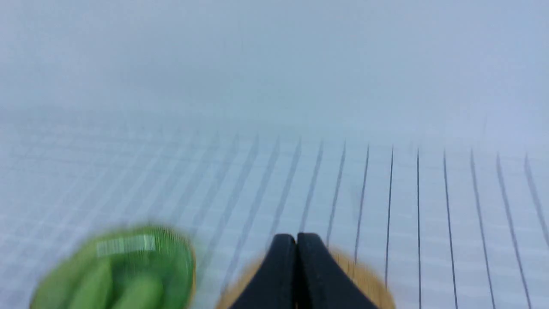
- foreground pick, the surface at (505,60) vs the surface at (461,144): the surface at (505,60)
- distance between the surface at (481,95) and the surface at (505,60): 0.071 metres
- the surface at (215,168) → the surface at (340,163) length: 0.262 metres
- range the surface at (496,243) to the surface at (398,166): 0.222 metres
